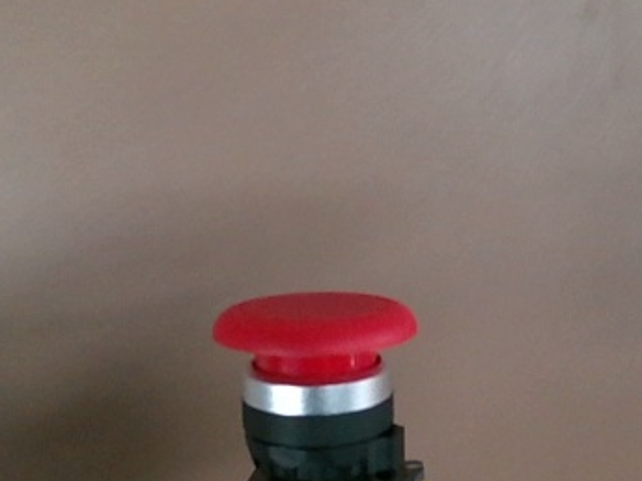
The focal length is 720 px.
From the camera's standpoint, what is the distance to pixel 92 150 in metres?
0.338

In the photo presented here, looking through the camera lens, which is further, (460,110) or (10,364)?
(10,364)

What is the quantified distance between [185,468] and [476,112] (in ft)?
0.730

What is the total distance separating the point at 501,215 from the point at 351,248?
7.1cm

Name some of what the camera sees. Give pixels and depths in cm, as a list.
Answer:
- round red cap (316, 321): 13.1 cm

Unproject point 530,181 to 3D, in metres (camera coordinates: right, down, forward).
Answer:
(0.098, -0.027, 0.331)

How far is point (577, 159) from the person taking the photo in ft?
1.079

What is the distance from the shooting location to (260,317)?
136mm

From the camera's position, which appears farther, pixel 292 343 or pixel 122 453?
pixel 122 453

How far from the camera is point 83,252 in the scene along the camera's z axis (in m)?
0.345

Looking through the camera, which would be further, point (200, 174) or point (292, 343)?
point (200, 174)

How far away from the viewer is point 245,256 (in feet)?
1.122

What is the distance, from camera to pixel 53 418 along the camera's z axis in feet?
1.172

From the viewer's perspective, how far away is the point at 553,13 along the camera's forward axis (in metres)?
0.320

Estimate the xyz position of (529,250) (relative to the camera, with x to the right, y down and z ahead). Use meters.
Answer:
(0.098, 0.005, 0.336)

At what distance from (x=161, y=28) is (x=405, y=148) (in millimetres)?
120

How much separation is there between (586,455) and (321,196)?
0.185 m

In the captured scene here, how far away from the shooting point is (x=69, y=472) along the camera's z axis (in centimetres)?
36.1
